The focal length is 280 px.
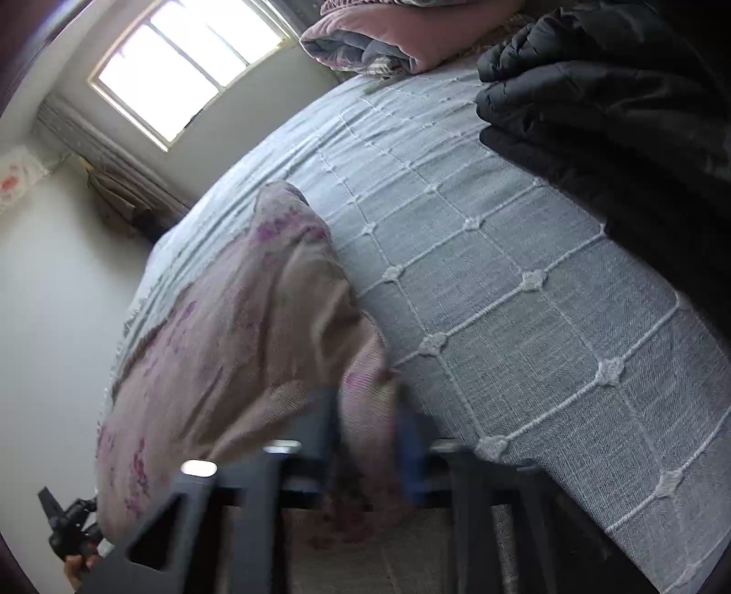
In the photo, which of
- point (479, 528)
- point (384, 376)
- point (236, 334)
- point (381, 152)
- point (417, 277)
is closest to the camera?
point (479, 528)

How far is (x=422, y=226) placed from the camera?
22.6cm

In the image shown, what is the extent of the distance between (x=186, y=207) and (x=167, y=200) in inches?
7.54

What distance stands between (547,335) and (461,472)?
0.333 ft

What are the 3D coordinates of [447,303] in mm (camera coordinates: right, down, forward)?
(51, -13, 178)

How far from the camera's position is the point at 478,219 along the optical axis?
19.6 cm

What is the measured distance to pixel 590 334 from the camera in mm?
116

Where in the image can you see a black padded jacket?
[617, 114]

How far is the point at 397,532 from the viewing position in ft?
0.390

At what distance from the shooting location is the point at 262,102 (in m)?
1.589

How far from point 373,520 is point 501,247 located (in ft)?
0.593

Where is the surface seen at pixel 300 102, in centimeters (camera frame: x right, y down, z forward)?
(-53.3, -173.8, 167.6)

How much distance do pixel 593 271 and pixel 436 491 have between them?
0.152m

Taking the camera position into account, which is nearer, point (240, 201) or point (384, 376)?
point (384, 376)

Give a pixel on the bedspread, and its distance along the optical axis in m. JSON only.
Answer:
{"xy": [526, 320], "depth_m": 0.142}

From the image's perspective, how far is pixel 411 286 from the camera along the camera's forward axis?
0.201 m

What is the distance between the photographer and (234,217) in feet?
1.884

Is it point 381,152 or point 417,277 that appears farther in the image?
point 381,152

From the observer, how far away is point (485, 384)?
0.140 meters
